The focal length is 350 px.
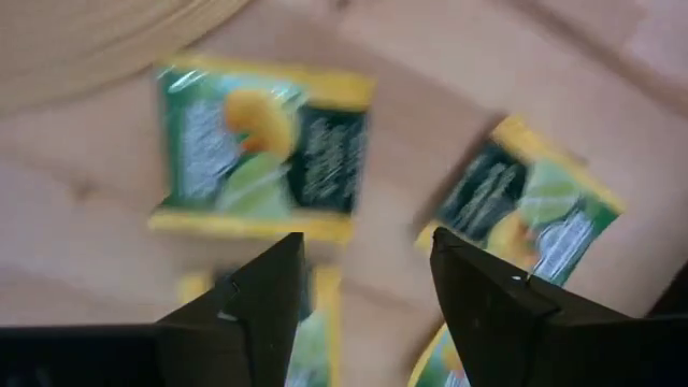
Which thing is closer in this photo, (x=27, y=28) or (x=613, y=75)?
(x=27, y=28)

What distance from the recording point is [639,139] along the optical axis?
0.525 ft

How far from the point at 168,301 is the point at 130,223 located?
38 millimetres

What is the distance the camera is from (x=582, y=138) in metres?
0.159

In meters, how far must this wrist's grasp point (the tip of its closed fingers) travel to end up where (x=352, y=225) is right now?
0.044

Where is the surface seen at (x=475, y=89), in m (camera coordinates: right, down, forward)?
(0.056, -0.043, 0.147)

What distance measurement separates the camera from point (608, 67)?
15.2 centimetres

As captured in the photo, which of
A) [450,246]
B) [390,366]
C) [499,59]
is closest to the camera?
[450,246]

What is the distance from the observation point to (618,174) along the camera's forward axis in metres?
0.163

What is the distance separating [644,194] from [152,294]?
0.230 meters

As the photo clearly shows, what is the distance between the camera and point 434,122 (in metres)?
0.149

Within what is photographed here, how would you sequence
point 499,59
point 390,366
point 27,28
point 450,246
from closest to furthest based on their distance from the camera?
point 450,246, point 27,28, point 499,59, point 390,366

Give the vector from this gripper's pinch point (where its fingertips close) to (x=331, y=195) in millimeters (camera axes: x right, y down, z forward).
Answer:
(-15, -17, 38)

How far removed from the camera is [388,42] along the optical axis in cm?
13.9

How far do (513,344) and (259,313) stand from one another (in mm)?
48

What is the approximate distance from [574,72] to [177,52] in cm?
16.2

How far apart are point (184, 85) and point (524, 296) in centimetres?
12.7

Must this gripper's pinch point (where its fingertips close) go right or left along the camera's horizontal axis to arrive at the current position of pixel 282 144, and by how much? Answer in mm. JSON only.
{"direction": "left", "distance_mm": 34}

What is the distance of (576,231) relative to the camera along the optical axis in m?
0.162

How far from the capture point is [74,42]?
0.397ft

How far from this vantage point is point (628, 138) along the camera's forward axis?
160 mm

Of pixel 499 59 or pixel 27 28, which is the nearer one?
pixel 27 28

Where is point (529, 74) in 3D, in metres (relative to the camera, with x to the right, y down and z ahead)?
(0.080, -0.050, 0.149)

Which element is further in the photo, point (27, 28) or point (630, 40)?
point (630, 40)

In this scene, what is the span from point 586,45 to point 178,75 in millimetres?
166

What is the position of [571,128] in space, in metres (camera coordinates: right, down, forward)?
(0.103, -0.029, 0.157)

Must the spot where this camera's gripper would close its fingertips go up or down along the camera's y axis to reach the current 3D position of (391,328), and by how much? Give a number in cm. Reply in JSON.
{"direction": "down", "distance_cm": 4.9}
